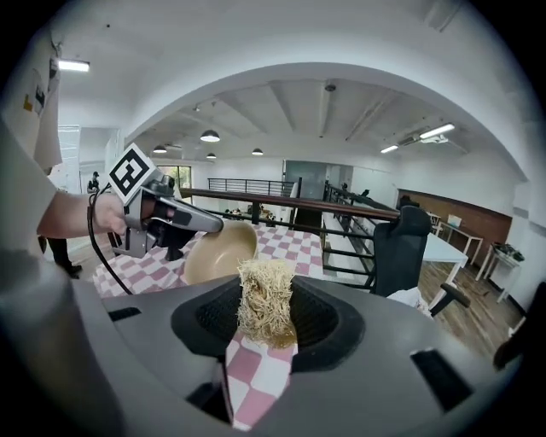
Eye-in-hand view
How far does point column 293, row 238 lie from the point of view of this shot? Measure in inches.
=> Approximately 34.3in.
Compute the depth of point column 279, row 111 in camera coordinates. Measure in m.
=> Approximately 3.697m.
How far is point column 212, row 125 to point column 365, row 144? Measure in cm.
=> Approximately 669.3cm.
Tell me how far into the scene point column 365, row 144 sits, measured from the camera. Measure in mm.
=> Approximately 4688mm.
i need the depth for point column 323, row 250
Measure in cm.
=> Approximately 106.9cm.
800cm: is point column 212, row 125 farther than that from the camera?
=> No.
